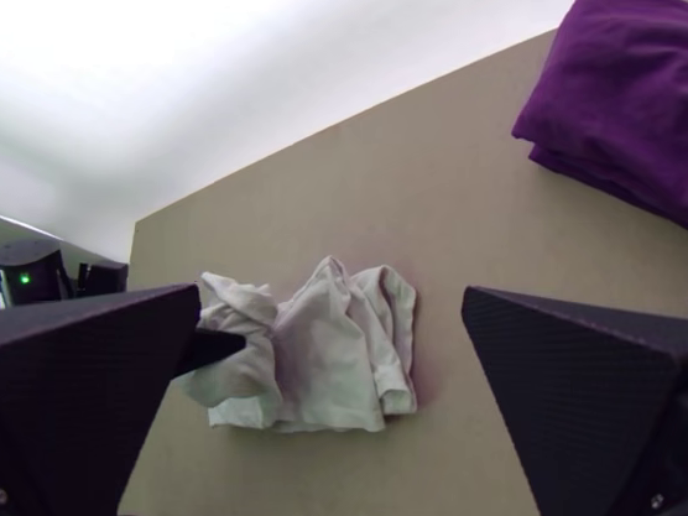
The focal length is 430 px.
Input: Work out which of pixel <472, 245> and pixel <249, 57> is closer to the camera.
Output: pixel <472, 245>
Input: Work out which of the t-shirt near <326, 356> and pixel <619, 454> is closer to the camera.
Output: pixel <619, 454>
Input: Work out which of pixel <465, 74> and pixel <556, 494> is closer to the camera.
Output: pixel <556, 494>
